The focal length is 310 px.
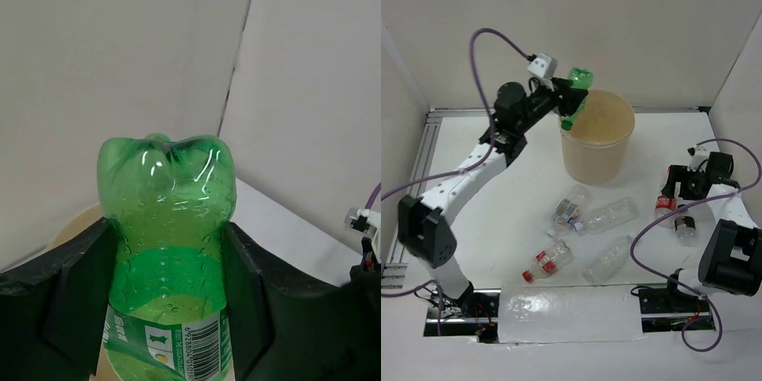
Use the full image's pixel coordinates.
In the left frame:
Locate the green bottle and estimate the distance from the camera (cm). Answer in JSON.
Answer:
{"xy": [166, 238], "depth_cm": 12.3}

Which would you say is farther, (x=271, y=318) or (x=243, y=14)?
(x=243, y=14)

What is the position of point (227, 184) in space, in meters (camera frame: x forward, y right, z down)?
(0.131, 0.016, -0.002)

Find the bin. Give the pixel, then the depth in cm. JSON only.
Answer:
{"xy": [73, 227], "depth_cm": 35.2}

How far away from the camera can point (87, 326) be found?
0.100 metres

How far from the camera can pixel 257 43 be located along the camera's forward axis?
68.4 cm

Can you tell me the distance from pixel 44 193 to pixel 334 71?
1.904ft

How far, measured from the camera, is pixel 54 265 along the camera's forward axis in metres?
0.088

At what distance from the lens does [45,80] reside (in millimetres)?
410

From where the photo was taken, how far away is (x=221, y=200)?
0.418ft

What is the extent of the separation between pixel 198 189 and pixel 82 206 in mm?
534

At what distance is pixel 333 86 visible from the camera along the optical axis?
2.025 feet

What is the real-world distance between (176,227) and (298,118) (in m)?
0.645

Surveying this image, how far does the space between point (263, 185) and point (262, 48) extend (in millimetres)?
335

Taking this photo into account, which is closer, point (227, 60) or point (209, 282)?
point (209, 282)

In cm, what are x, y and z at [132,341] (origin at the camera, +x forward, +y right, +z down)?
(12.6, -2.4, 6.2)

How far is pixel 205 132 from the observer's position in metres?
0.822

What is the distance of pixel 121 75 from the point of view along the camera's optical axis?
506mm

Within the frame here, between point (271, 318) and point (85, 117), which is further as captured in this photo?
point (85, 117)
